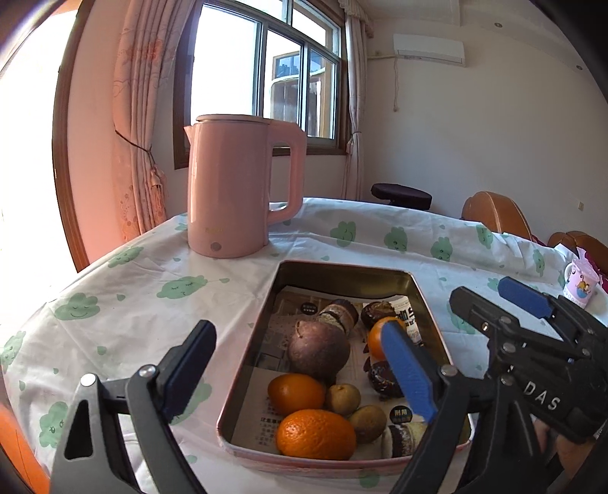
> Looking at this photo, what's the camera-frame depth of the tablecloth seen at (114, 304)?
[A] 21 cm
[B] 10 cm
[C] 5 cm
[A] 21 cm
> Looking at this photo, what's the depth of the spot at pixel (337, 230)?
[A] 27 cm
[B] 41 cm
[B] 41 cm
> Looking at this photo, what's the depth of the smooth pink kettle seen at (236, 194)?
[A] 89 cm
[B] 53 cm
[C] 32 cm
[C] 32 cm
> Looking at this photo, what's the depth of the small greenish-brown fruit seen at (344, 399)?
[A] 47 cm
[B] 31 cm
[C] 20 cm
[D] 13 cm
[D] 13 cm
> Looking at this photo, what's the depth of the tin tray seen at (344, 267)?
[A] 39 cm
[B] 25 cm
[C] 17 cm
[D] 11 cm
[B] 25 cm
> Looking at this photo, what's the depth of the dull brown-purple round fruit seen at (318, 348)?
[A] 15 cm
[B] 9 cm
[A] 15 cm
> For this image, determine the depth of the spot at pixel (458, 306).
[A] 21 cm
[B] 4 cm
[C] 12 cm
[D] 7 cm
[C] 12 cm
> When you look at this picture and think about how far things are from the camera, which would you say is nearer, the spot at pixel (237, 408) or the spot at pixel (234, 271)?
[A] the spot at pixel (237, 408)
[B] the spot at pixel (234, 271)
[A] the spot at pixel (237, 408)
